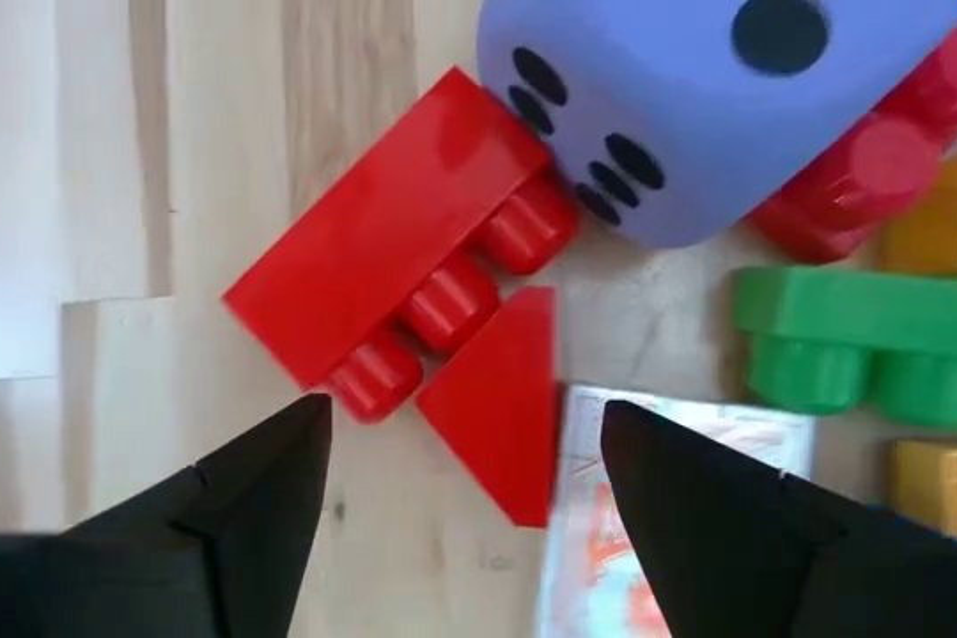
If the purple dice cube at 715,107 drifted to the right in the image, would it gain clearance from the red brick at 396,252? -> yes
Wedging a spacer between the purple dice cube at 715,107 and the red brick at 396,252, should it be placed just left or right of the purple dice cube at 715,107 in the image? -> left
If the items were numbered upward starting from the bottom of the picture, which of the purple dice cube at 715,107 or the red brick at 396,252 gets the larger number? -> the purple dice cube
